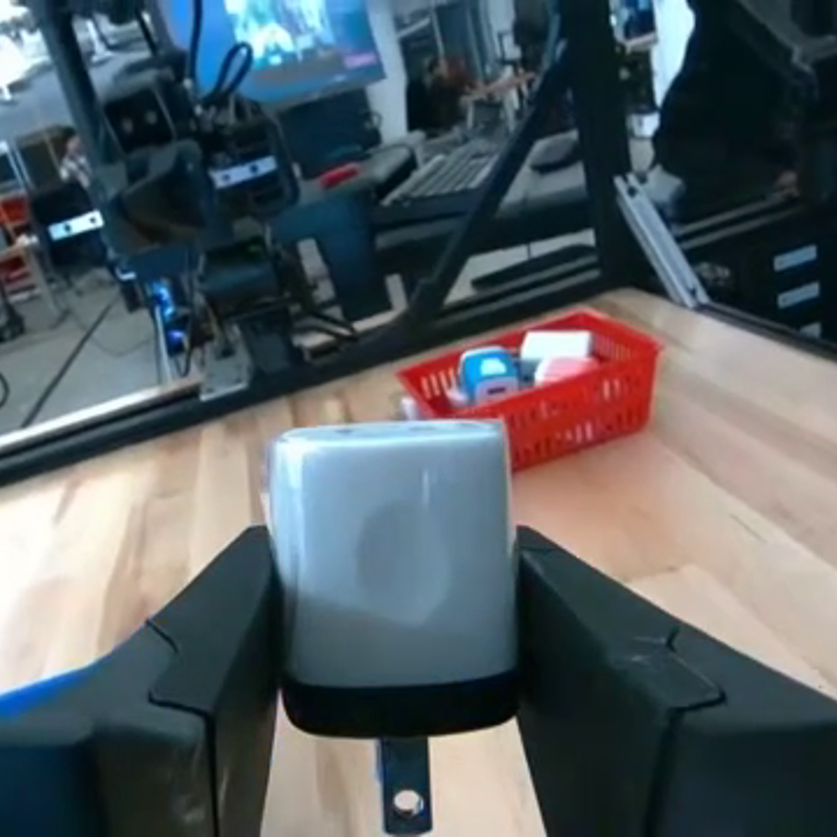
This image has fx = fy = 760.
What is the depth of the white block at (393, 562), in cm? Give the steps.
Real span: about 3.7 cm
Edge pixels: (384, 424), (406, 735)
Span in pixels = sqrt((406 - 384)^2 + (735 - 424)^2) = 312 px
Distance from the camera = focal length * real span / span in pixels = 760 * 3.7 / 312 = 9.0 cm
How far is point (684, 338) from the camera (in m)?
0.599
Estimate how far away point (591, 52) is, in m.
0.666
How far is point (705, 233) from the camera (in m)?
0.766
